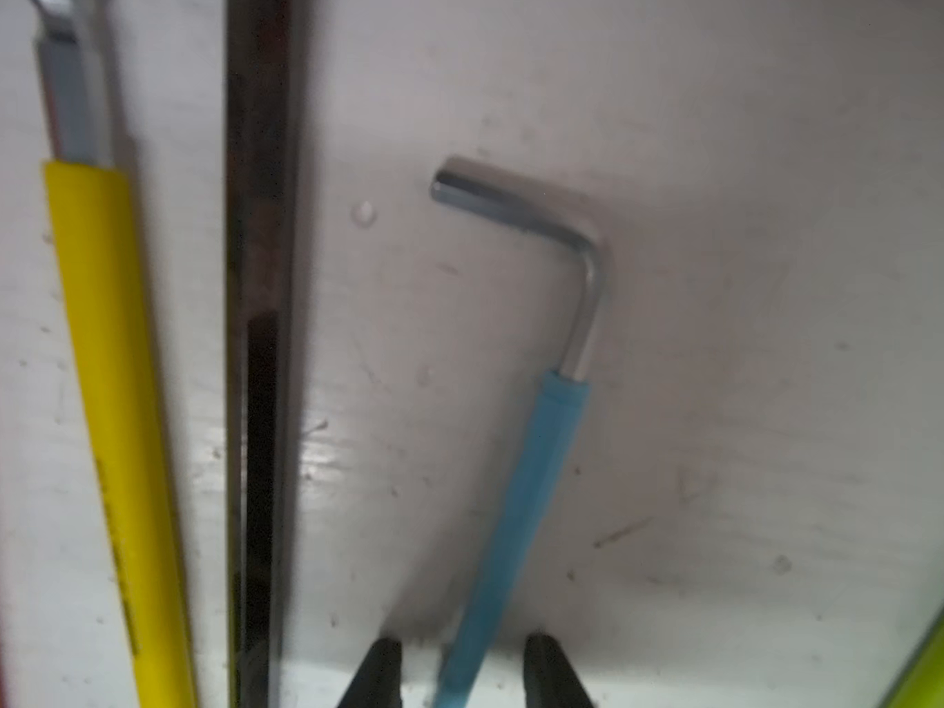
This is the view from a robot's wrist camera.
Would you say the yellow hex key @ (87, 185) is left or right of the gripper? left
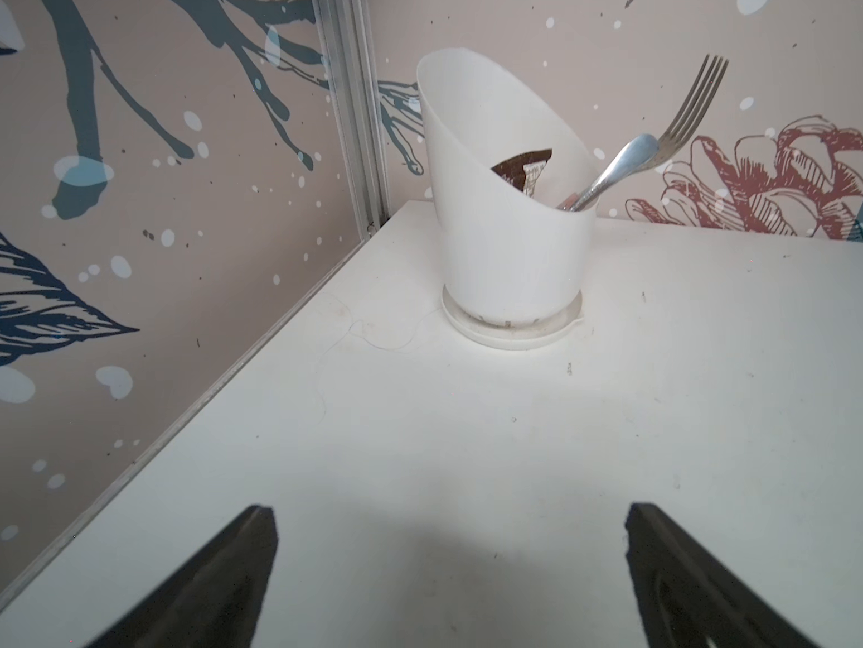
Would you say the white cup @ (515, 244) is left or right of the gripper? right
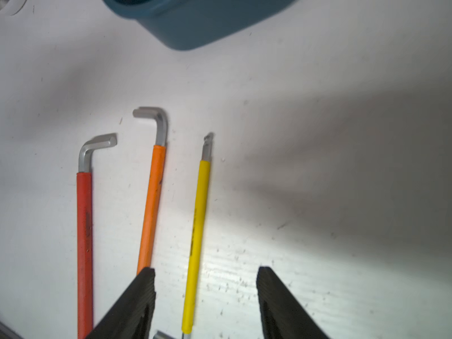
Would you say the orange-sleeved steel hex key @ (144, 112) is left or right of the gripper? left
